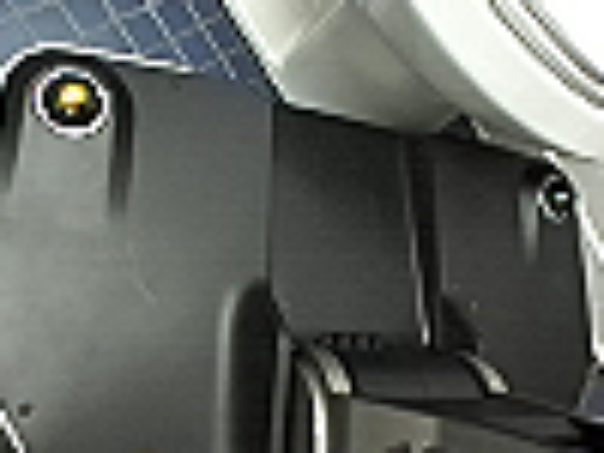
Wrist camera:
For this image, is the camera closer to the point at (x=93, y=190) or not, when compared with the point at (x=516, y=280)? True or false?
True
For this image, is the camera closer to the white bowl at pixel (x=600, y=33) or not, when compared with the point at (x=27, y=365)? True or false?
False
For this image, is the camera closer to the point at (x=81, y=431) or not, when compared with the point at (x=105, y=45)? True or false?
True
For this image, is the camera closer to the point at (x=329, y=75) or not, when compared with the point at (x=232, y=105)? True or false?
False
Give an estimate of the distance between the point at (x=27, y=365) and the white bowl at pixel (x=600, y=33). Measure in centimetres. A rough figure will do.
50 cm
